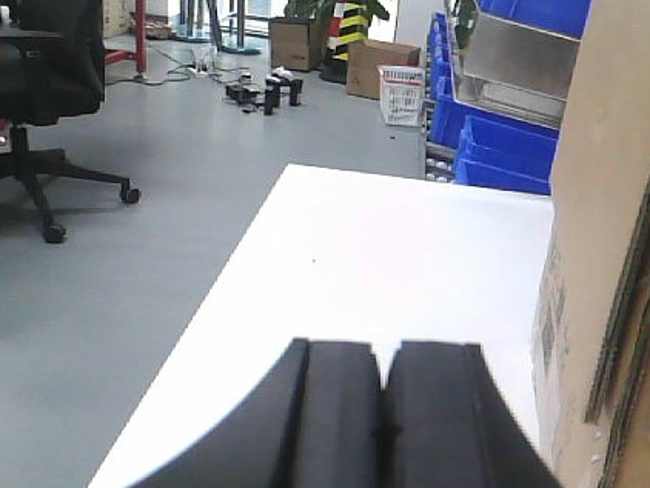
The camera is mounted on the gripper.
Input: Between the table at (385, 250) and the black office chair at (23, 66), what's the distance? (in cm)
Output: 187.8cm
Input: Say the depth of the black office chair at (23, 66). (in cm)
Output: 220.6cm
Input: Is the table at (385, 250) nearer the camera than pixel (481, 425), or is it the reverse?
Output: pixel (481, 425)
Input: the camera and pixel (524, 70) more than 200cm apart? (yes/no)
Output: no
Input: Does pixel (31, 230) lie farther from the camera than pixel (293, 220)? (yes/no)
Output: yes
